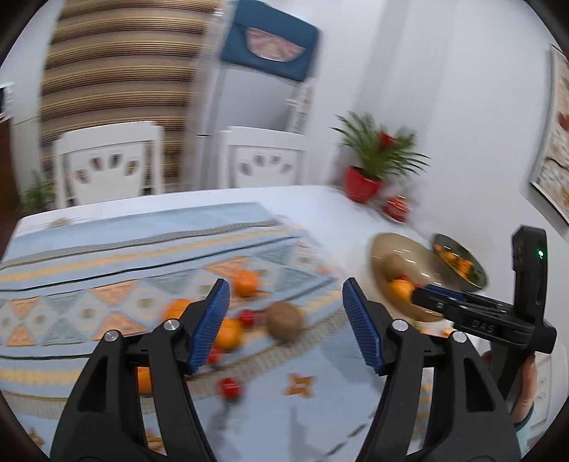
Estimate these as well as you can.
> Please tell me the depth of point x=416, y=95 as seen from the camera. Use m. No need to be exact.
It's roughly 0.66 metres from the lens.
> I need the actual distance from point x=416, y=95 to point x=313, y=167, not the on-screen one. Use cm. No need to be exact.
My estimate is 57 centimetres.
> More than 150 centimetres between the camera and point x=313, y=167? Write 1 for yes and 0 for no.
0
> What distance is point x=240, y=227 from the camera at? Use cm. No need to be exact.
48 centimetres or so.
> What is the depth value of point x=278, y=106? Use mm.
Approximately 1144 millimetres.
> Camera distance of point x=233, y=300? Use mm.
Depth: 322 millimetres.
